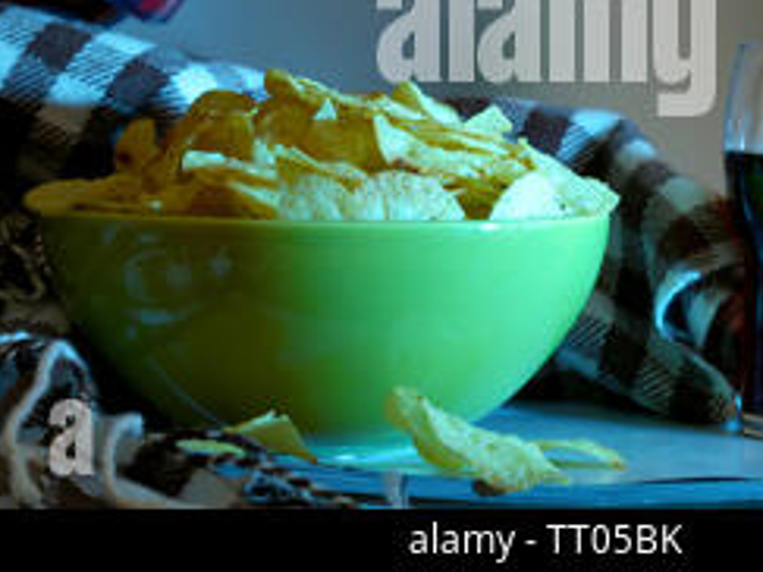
Depth of the green bowl from the viewer? No need to be exact.
32 in.
